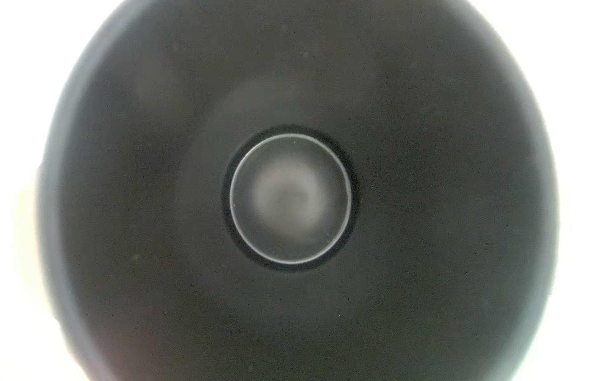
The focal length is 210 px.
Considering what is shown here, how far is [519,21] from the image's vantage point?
14.4cm

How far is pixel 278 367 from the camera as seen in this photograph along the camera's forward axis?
0.197 ft

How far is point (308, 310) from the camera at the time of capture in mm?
107

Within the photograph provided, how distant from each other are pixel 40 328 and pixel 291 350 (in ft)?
0.581

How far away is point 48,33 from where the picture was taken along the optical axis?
138 mm

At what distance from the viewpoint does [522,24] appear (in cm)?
14.4

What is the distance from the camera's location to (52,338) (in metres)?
0.138

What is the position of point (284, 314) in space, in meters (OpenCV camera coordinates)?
(-0.001, 0.045, 0.082)

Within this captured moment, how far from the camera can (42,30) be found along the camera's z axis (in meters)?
0.137

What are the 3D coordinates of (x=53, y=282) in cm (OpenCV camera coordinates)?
(-6.3, 2.3, 5.7)

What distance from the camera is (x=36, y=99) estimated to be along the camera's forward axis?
0.139m

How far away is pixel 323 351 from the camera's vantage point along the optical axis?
90 millimetres

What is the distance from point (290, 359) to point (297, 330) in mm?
18

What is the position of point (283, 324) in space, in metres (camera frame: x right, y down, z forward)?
(-0.002, 0.045, 0.077)

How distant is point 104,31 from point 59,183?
1.59 inches

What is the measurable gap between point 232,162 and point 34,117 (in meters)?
0.136
